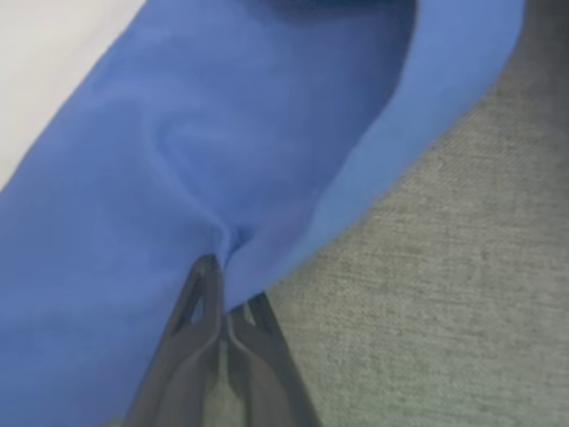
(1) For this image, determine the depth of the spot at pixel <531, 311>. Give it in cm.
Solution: Its depth is about 10.8 cm.
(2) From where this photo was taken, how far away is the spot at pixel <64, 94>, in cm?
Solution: Somewhere near 11.7 cm.
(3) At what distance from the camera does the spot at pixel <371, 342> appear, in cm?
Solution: Roughly 10.4 cm.
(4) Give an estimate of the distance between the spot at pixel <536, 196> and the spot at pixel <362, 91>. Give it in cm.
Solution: ~4.9 cm
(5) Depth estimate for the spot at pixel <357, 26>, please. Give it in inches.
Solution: The camera is 4.7 in from the spot at pixel <357, 26>.
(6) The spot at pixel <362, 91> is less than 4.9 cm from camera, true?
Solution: no
